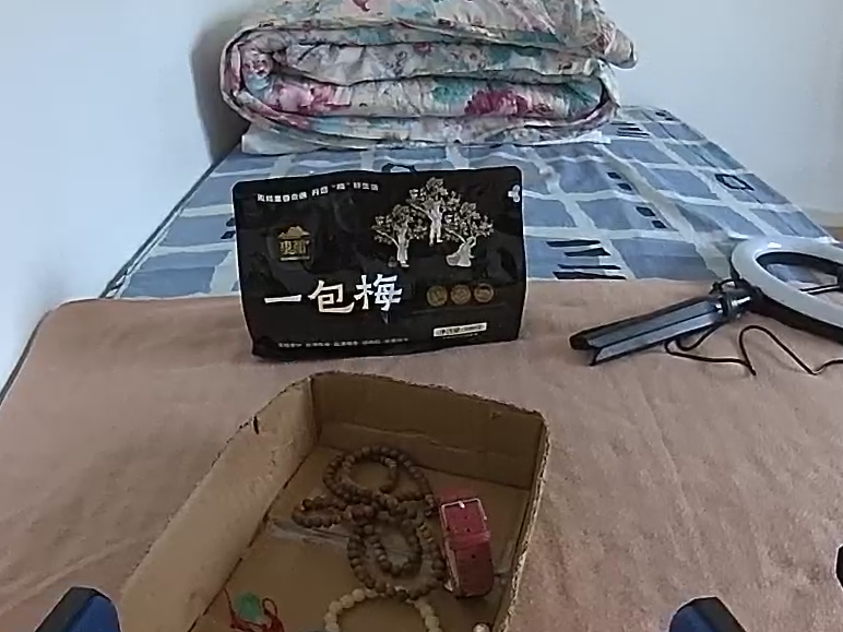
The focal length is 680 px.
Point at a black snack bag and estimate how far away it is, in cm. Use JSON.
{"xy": [386, 272], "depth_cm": 54.0}
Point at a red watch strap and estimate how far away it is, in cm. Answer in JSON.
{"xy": [467, 556], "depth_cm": 32.6}
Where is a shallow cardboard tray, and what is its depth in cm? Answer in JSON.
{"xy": [211, 485], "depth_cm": 36.8}
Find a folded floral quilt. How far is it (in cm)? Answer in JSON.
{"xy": [418, 59], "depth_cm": 107.0}
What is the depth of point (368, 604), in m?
0.360
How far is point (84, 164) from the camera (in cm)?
69.9
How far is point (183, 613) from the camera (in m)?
0.341
